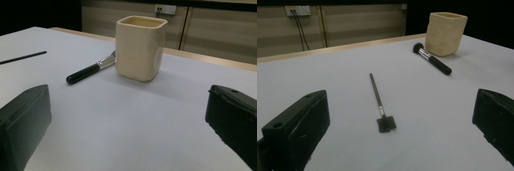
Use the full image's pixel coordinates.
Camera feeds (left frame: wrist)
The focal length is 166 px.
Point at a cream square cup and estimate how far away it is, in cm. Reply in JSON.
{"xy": [140, 48], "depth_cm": 29.0}
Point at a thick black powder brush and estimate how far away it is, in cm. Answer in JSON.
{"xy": [90, 69], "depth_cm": 34.7}
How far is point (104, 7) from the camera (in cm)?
163.2
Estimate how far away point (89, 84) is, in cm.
32.2
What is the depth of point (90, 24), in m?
1.792
